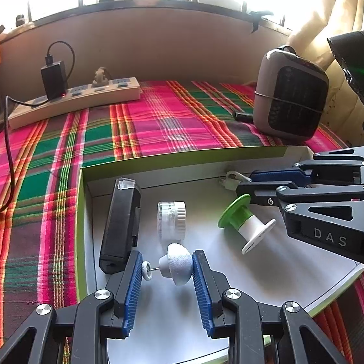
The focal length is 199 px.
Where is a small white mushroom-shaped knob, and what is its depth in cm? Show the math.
Pixel: (177, 268)
Opposite edges: (168, 277), (187, 250)
Span in the image = sqrt((187 - 168)**2 + (277 - 250)**2) = 33 px
Actual span ~ 1.9 cm
Depth = focal length * actual span / span in the image = 199 * 1.9 / 33 = 11.5 cm
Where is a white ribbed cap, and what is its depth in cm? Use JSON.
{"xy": [171, 220], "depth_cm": 12.8}
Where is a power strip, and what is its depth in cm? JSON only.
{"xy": [76, 97], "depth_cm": 27.7}
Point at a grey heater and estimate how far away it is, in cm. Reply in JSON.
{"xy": [290, 93], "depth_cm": 19.6}
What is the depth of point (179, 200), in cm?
17.0
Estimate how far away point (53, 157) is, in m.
0.209
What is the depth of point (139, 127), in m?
0.244
